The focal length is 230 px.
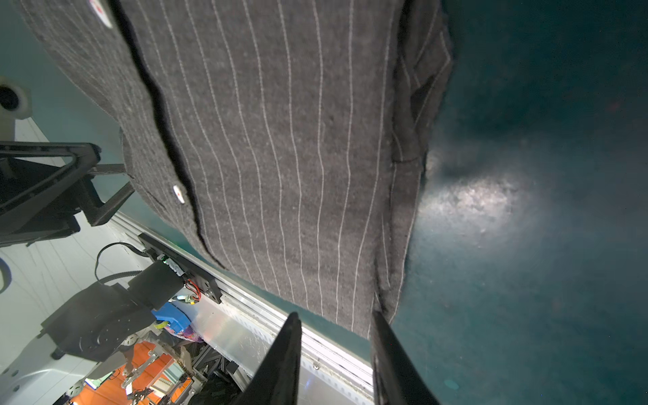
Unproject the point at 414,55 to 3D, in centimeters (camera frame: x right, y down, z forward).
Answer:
(3.1, -4.8, 8.2)

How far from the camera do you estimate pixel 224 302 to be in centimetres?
39.5

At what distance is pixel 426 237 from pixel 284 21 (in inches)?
4.55

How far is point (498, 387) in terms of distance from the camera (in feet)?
0.531

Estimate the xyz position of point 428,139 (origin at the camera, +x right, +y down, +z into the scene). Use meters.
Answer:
(0.044, -0.024, 0.101)

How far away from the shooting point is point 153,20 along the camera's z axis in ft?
0.298

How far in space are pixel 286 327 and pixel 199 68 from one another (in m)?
0.104

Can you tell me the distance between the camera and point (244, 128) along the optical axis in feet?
0.351

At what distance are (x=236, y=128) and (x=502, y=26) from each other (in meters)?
0.108

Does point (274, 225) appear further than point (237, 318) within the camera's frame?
No

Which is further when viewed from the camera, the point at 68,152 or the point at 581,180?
the point at 68,152

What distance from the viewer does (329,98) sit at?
0.089 meters

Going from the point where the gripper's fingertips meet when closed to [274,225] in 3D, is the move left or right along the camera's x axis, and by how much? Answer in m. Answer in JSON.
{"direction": "left", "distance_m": 0.035}

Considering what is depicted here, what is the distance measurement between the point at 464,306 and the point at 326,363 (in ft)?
0.783

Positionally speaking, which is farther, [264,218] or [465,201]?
[264,218]

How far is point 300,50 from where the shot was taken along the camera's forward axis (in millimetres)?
80

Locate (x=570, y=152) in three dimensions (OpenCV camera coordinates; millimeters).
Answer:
(86, -15, 80)

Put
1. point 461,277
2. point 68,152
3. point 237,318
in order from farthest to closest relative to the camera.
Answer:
point 237,318 > point 68,152 > point 461,277

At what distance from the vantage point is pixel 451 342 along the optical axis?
6.41 inches

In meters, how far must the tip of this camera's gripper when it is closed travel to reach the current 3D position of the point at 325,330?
0.188

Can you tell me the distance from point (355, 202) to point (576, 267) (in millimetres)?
100

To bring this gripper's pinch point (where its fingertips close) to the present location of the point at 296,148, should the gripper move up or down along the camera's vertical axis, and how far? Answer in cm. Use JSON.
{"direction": "up", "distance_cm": 7.2}

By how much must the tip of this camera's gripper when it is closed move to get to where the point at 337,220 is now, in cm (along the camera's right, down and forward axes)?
(0.7, -3.7, 4.1)

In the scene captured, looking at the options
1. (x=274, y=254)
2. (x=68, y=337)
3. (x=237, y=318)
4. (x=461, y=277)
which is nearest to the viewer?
(x=461, y=277)

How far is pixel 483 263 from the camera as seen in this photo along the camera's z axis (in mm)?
119

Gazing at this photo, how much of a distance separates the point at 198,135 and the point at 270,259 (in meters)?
0.102

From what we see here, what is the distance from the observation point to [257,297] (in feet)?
1.024
